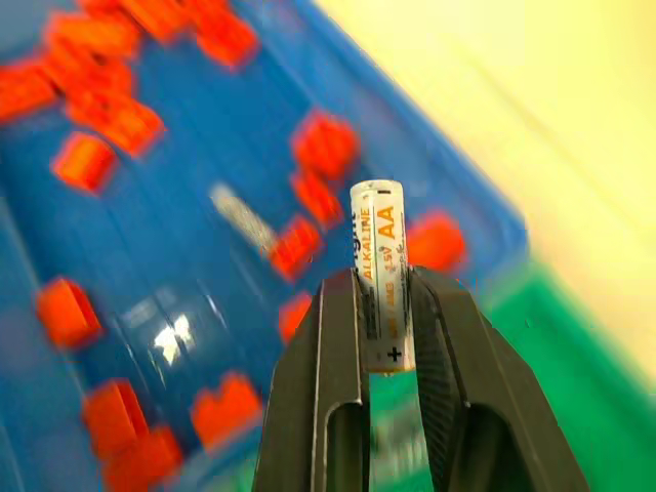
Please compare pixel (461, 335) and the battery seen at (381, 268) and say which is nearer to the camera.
Pixel (461, 335), it seems.
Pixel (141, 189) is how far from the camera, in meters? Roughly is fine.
Its depth is about 0.25 m.
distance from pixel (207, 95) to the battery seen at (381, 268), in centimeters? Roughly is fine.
Roughly 22 cm in a straight line.
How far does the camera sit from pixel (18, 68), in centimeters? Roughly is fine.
27 cm.
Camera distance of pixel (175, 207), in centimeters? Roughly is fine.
Approximately 24 cm.
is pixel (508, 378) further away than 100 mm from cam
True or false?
false
